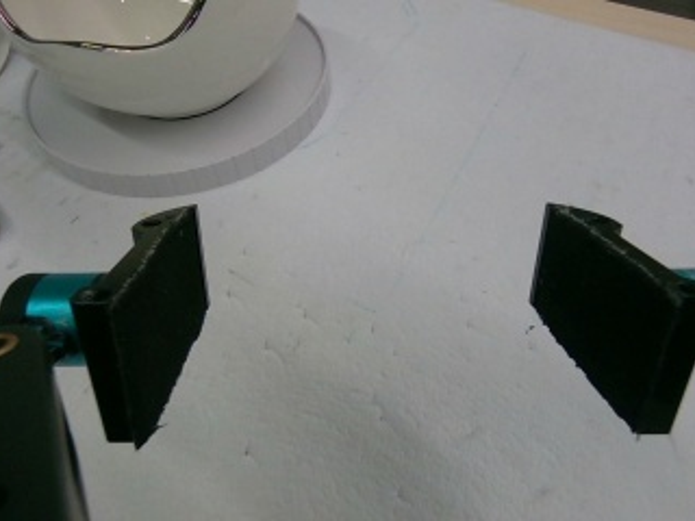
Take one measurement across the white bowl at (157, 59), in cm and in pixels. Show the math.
Actual size ~ 10.3 cm
Opposite edges: (29, 58), (274, 58)
Size in pixels = 274 - 29 = 245 px
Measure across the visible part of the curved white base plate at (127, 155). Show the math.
Actual size ~ 14.6 cm
Opposite edges: (47, 147), (327, 86)
Size in pixels = sqrt((327 - 47)**2 + (147 - 86)**2) = 287 px
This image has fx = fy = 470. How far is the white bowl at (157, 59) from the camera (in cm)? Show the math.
Depth = focal length * actual size / size in pixels = 470 * 10.3 / 245 = 19.8 cm
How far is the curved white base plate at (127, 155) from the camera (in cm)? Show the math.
Depth = focal length * actual size / size in pixels = 470 * 14.6 / 287 = 23.9 cm
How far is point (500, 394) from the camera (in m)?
0.169
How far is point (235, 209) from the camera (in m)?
0.222
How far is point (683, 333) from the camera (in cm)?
7.2
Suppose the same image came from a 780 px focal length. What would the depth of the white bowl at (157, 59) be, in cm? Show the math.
Depth = focal length * actual size / size in pixels = 780 * 10.3 / 245 = 32.8 cm
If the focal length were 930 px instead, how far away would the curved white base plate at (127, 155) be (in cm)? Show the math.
Depth = focal length * actual size / size in pixels = 930 * 14.6 / 287 = 47.3 cm
